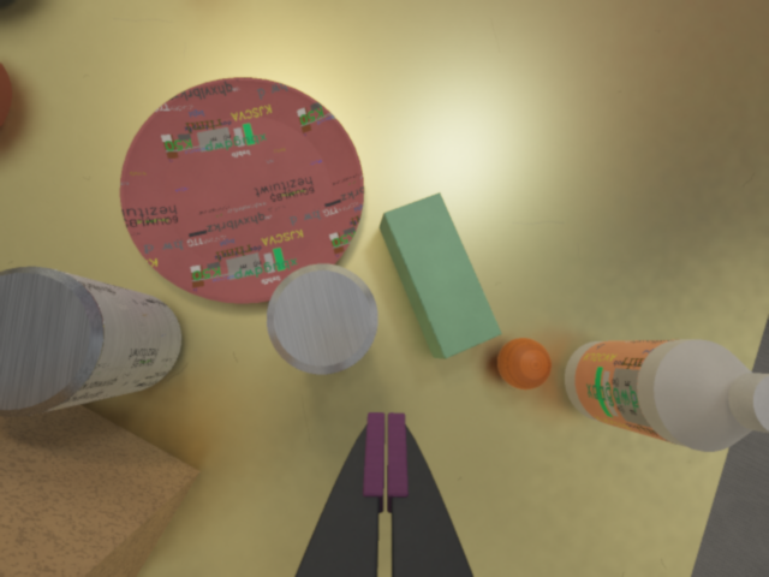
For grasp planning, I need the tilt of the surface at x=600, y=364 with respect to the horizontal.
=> approx. 90°
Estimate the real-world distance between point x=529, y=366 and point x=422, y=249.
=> approx. 116 mm
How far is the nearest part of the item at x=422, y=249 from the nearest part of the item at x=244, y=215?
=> approx. 16 mm
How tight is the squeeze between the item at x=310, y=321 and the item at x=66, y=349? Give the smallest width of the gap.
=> approx. 84 mm
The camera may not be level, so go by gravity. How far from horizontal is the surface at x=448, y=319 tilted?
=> approx. 0°
